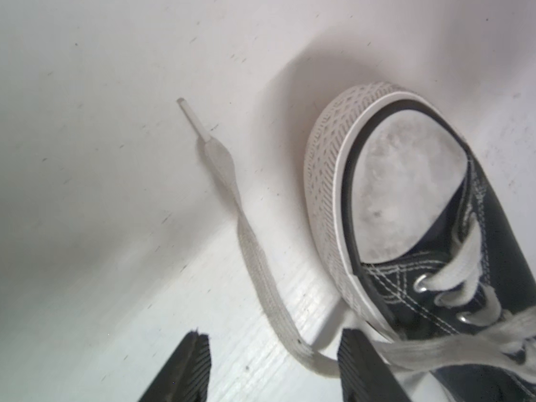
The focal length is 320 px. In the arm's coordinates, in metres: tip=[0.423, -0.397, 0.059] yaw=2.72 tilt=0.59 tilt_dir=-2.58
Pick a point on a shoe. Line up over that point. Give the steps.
Shoe: pixel (423, 260)
Spot straight below the gripper: (239, 288)
Gap right in the picture ≈ 0.063 m
Gap up in the picture ≈ 0.015 m
Picture right, in the arm's axes = (cos(yaw), sin(yaw)) = (cos(2.72), sin(2.72)) = (-0.912, 0.409)
Picture up, in the arm's axes = (-sin(yaw), cos(yaw)) = (-0.409, -0.912)
Move = gap right · picture right + gap up · picture up = 0.063 · (-0.912, 0.409) + 0.015 · (-0.409, -0.912) = (-0.064, 0.012) m
Target = tip + move = (0.423, -0.397) + (-0.064, 0.012) = (0.359, -0.385) m
Length of the move = √((-0.064)² + 0.012²) = 0.065 m
Lined up already (within 0.02 m)? 0.065 ≥ 0.02, so no
